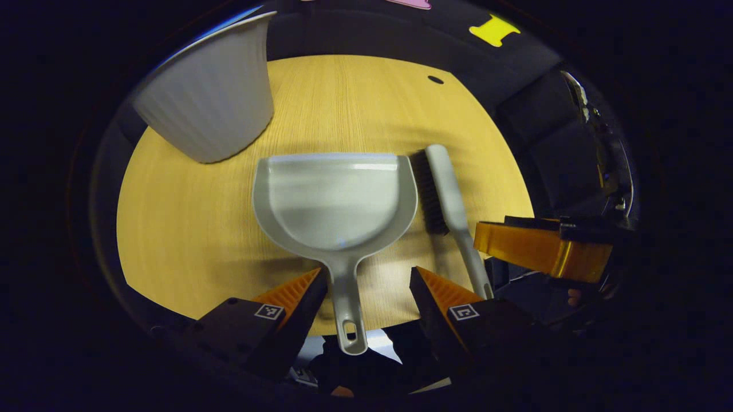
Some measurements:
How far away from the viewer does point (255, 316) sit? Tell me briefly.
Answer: In camera coordinates, point (255, 316) has a depth of 6.0 centimeters.
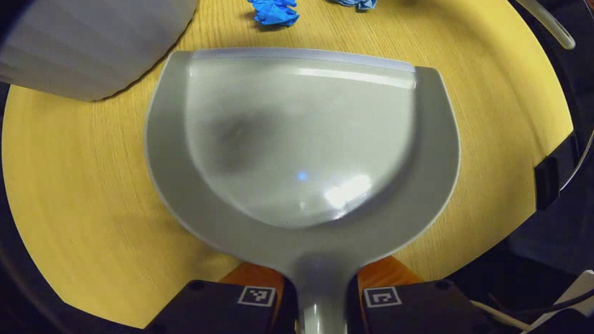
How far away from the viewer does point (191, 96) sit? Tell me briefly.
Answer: In camera coordinates, point (191, 96) has a depth of 13.7 centimeters.
